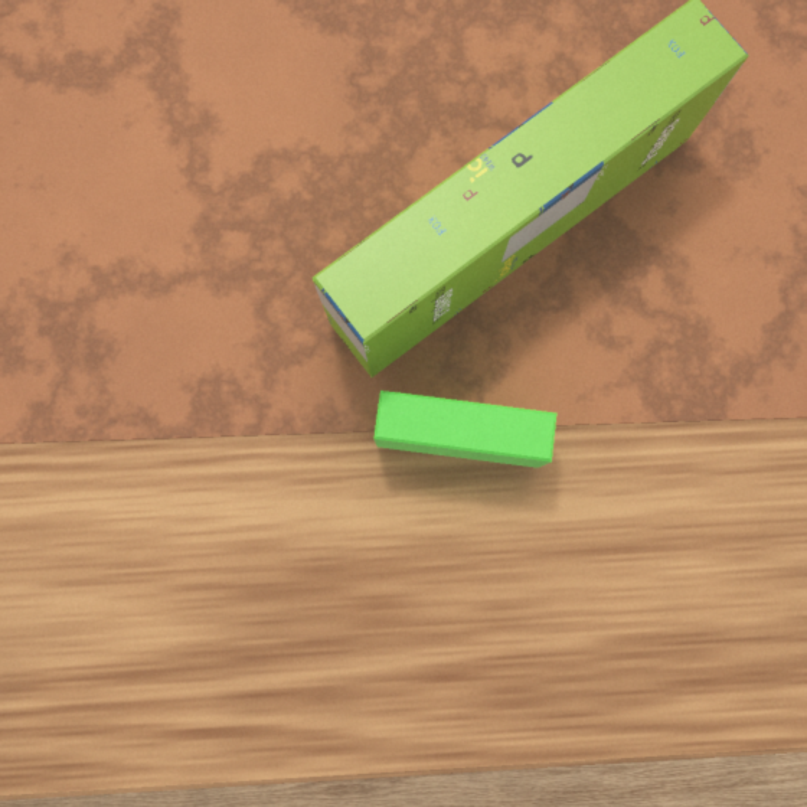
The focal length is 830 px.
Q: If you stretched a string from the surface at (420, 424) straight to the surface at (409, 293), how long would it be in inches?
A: about 1.6 in
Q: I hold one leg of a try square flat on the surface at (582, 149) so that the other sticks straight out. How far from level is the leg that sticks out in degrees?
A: about 90 deg
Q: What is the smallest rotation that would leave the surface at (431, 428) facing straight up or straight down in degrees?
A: about 0 deg
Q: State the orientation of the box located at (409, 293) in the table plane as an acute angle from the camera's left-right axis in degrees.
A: about 37 deg
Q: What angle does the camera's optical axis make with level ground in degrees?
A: about 82 deg
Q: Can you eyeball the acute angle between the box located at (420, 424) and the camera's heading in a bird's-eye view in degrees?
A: about 80 deg
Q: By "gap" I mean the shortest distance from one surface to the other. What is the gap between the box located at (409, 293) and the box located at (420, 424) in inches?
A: about 0.4 in
